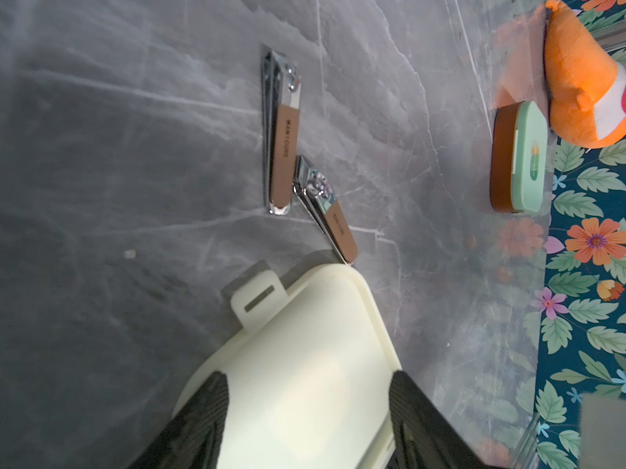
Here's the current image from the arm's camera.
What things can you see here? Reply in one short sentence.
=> I can see two nail clippers, a cream plastic item with a slotted tab, a mint-green and brown box, and an orange plush toy.
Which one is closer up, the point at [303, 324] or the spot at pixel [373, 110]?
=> the point at [303, 324]
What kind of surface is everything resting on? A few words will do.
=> A grey marble-patterned surface
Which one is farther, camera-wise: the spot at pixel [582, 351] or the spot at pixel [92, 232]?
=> the spot at pixel [582, 351]
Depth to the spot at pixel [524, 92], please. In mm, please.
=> about 356 mm
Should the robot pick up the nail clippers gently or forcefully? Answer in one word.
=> Gently
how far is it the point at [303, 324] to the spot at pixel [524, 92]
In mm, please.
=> about 434 mm
